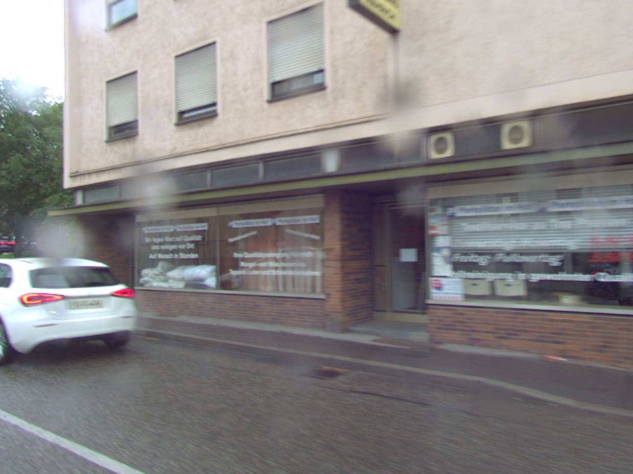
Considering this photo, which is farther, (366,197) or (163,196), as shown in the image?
(163,196)

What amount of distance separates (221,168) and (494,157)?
5586mm

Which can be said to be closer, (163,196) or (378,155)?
(378,155)

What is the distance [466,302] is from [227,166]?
5.34m

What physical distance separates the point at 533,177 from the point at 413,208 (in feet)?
12.6

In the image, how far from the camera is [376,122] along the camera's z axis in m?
7.73

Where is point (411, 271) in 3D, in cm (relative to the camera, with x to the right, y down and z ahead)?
(185, 65, 989)

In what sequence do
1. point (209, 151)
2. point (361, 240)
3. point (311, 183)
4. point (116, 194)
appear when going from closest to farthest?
point (311, 183)
point (361, 240)
point (209, 151)
point (116, 194)

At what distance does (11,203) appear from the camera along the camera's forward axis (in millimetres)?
30915

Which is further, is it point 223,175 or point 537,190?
point 223,175

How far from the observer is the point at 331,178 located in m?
7.93

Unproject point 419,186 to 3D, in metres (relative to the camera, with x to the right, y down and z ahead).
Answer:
(1.73, -0.81, 8.47)

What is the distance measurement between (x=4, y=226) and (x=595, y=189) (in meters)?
33.5

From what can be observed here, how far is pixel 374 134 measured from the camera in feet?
25.7

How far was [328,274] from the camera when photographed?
8.65 m

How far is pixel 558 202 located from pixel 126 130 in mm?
9989

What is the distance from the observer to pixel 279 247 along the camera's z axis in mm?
10414

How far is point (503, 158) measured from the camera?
6.44 m

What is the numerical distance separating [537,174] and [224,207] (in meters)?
6.13

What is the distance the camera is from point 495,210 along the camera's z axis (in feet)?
23.0

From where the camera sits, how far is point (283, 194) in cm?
936

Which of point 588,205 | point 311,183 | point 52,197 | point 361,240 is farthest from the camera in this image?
point 52,197

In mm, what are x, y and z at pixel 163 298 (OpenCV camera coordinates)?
(-2051, 803, 7001)
